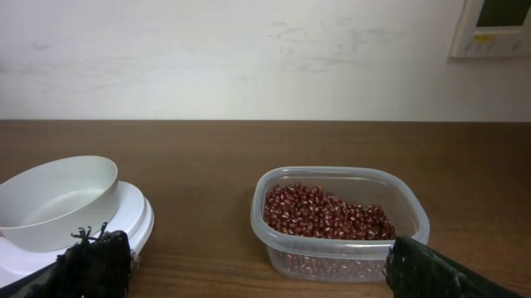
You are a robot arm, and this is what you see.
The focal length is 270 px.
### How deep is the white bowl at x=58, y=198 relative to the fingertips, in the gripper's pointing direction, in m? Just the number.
0.196

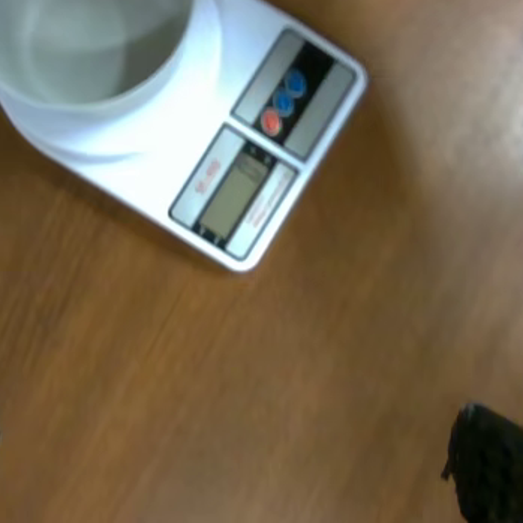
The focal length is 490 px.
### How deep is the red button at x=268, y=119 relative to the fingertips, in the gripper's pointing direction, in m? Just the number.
0.238

